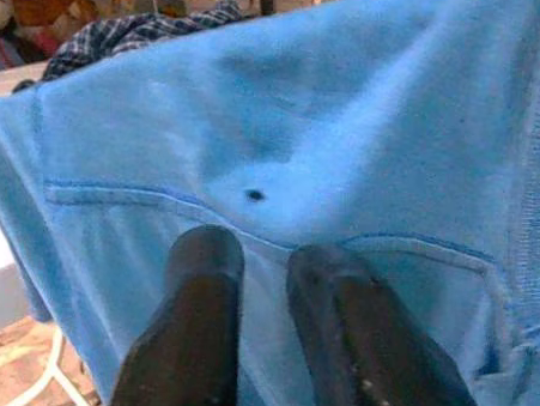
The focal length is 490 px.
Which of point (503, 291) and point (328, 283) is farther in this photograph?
point (503, 291)

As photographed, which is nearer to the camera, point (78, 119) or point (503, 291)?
point (503, 291)

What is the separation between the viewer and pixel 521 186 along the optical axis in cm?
9.7

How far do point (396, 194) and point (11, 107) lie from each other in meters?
0.128

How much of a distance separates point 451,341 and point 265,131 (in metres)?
0.065

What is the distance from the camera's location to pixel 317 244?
0.100 meters

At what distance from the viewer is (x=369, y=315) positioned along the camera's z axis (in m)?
0.070

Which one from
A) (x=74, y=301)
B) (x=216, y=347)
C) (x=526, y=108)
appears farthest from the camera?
(x=74, y=301)

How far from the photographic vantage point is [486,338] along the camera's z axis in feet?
0.347

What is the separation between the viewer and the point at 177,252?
93mm

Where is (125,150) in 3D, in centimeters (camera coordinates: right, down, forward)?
(-4.2, -1.5, 13.7)

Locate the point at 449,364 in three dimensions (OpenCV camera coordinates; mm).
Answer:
(24, 22, 65)

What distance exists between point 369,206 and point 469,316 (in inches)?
1.27

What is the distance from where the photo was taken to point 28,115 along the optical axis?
151 millimetres

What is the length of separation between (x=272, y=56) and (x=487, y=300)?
7.2 cm

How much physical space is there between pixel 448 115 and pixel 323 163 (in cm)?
2.7

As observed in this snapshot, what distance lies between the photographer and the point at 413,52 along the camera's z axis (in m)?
0.100

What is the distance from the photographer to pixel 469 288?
0.344 ft

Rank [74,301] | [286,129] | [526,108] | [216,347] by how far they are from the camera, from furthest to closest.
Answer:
[74,301]
[286,129]
[526,108]
[216,347]

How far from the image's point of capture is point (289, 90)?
11.6 centimetres

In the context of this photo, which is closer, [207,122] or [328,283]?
[328,283]

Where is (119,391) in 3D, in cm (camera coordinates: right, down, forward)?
(-1.9, 2.4, 5.9)

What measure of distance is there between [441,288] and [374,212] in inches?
0.86
